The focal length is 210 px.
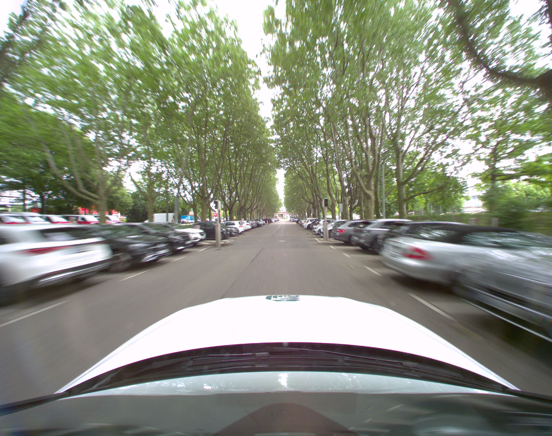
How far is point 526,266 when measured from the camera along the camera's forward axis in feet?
7.78

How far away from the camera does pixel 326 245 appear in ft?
36.9

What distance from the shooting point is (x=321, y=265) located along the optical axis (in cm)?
655

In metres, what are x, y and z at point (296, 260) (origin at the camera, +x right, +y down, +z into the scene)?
(0.58, 1.55, 7.41)

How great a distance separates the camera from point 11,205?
37674 mm

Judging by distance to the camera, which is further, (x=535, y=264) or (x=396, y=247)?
(x=396, y=247)

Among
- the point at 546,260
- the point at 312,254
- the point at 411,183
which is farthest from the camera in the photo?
the point at 411,183

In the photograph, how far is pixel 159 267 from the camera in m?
7.06

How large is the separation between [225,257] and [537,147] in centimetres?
3602

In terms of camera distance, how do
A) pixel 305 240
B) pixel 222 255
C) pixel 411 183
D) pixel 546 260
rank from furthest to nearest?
pixel 411 183 > pixel 305 240 > pixel 222 255 > pixel 546 260

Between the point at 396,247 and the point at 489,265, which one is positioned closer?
the point at 489,265

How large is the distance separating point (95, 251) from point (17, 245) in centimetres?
128

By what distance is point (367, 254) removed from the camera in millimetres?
8783

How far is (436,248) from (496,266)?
1705mm

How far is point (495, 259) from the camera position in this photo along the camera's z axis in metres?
2.82

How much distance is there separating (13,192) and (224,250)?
163 ft

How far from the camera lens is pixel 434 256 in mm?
4214

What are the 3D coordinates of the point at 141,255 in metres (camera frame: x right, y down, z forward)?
(-4.58, 1.27, 6.82)

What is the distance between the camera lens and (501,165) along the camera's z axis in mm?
21751

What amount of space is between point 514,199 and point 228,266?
19.3 metres

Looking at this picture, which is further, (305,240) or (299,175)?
(299,175)

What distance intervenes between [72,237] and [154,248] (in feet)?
8.50

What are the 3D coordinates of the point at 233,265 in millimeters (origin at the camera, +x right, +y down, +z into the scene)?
(-1523, 1578, 6748)
